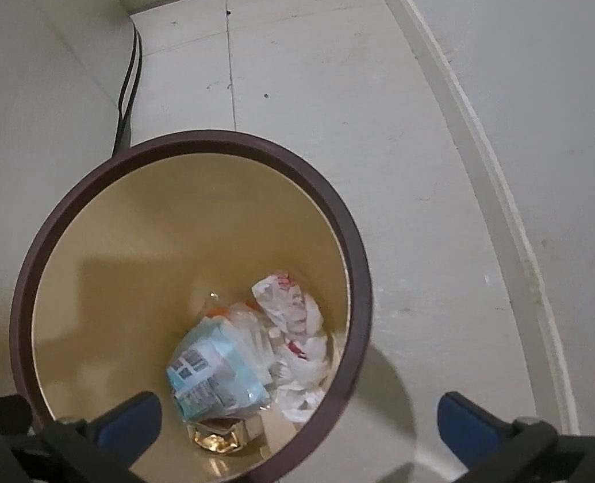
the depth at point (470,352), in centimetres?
45 centimetres
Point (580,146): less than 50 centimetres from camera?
Yes
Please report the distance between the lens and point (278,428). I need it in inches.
17 inches
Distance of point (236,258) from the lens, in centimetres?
41 centimetres
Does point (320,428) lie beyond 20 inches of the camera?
No
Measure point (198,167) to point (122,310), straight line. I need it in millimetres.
155 millimetres
